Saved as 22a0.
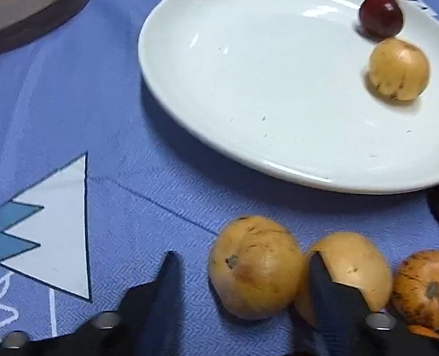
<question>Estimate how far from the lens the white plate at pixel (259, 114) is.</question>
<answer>7.6 inches</answer>
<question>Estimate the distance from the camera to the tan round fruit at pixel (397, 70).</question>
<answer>6.9 inches</answer>
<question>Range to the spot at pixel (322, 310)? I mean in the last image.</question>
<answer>3.7 inches</answer>
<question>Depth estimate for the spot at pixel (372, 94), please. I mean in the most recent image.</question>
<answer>8.0 inches</answer>
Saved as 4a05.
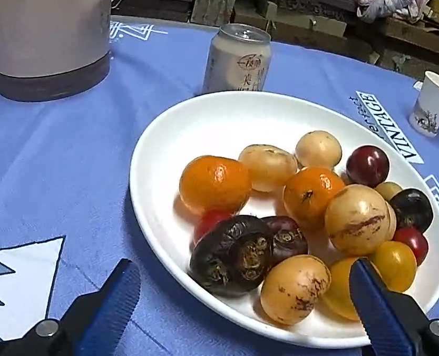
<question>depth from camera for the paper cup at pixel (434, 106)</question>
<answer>15.2 inches</answer>
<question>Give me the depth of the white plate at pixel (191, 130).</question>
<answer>11.0 inches</answer>
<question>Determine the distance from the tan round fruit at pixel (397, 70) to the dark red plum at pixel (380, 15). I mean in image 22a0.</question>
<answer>3.0 inches</answer>
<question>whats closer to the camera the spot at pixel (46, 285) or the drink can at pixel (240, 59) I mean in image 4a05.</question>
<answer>the spot at pixel (46, 285)</answer>
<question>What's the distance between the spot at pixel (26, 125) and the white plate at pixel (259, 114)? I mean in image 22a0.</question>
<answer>6.8 inches</answer>
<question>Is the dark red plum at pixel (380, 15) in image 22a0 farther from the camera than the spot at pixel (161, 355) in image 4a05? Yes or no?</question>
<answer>yes</answer>
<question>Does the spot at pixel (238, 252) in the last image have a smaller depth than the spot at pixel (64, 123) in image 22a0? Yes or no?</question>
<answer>yes</answer>
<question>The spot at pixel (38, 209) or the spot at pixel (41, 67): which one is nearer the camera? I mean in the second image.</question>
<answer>the spot at pixel (38, 209)</answer>
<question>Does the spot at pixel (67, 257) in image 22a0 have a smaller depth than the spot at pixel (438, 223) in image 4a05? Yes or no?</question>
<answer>yes</answer>
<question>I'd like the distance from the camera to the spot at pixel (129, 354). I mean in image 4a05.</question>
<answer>6.1 inches</answer>
